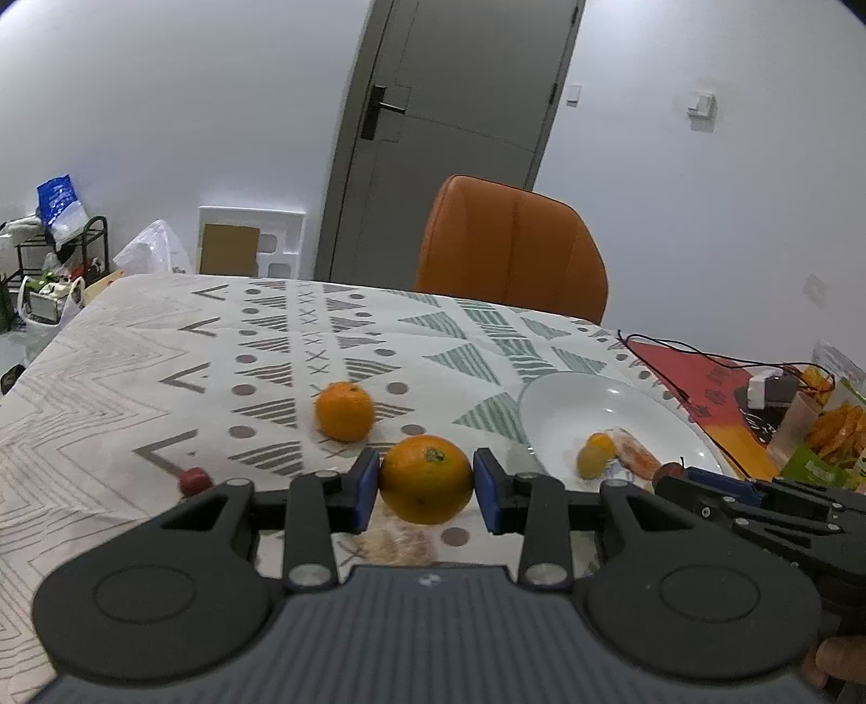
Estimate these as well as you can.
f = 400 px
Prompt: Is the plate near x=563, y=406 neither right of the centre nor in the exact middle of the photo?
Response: no

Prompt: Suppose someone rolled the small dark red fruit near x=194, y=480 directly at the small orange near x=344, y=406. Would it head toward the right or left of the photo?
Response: right

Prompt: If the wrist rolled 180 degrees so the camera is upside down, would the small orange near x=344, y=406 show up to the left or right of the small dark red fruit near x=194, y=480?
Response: left

